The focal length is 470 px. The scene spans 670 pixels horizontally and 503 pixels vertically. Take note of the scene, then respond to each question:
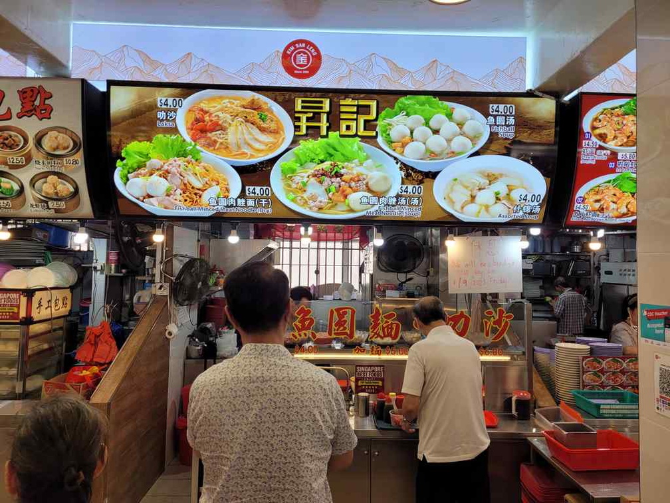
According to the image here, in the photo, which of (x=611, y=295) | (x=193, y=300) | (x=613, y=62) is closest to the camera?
(x=613, y=62)

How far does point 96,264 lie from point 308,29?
766 centimetres

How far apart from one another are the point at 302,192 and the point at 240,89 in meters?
0.92

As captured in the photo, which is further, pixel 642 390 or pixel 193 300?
pixel 193 300

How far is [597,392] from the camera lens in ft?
13.5

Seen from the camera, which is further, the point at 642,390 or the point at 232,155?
the point at 232,155

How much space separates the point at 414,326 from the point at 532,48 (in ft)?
9.00

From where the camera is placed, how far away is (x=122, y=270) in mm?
8383

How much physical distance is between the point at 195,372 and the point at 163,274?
1384 mm

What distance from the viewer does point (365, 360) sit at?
4.61 meters

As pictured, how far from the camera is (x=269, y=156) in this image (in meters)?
3.68

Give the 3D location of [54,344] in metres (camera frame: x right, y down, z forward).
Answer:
(-2.98, 0.99, 4.98)

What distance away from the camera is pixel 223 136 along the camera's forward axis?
3676 mm

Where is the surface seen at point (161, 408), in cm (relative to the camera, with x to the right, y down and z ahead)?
(-186, 168, 505)

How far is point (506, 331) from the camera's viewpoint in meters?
4.54

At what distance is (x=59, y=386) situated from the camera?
3936 millimetres

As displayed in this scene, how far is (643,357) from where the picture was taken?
2129 mm

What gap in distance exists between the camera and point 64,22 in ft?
12.8

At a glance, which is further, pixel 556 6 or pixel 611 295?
pixel 611 295

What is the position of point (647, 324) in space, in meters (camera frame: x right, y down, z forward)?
(1.40, 0.33, 2.10)

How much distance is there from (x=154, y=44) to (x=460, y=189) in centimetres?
289

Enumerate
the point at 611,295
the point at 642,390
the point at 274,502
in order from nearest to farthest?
the point at 274,502
the point at 642,390
the point at 611,295

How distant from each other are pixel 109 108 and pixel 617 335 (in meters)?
6.00
